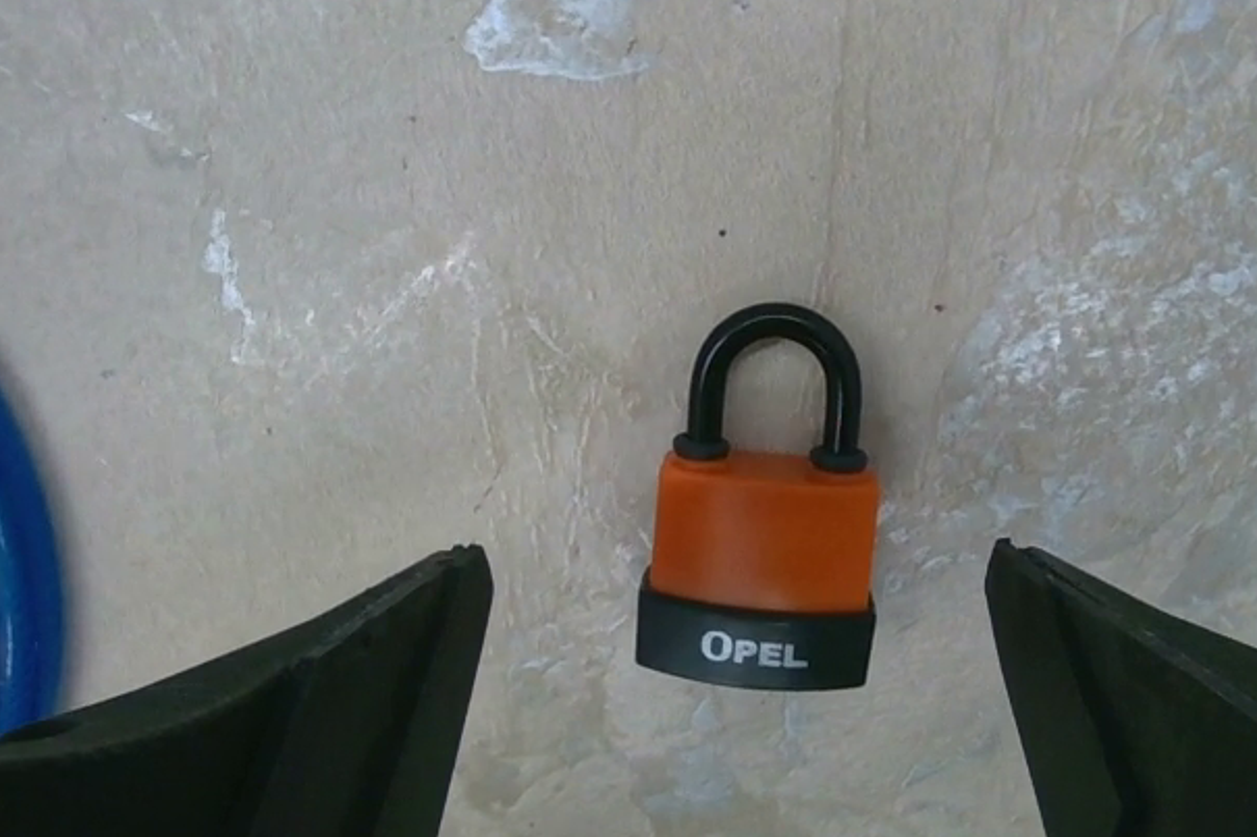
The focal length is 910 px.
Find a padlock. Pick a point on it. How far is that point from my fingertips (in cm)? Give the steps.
Where the fingertips would meet: pixel (740, 556), depth: about 14.8 cm
Padlock: pixel (757, 607), depth: about 16.9 cm
Ahead = object depth - fingertip depth = 16.9 - 14.8 = 2.1 cm
Right of the fingertips: about 0.3 cm
Down from the fingertips: about 1.3 cm
Straight-line distance = sqrt(ahead^2 + right^2 + down^2) = sqrt(2.1^2 + 0.3^2 + 1.3^2) = 2.5 cm
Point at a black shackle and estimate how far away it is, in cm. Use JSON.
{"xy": [776, 320], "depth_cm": 16.9}
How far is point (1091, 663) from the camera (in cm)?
10.5
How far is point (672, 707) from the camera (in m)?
0.203
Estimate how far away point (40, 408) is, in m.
0.185
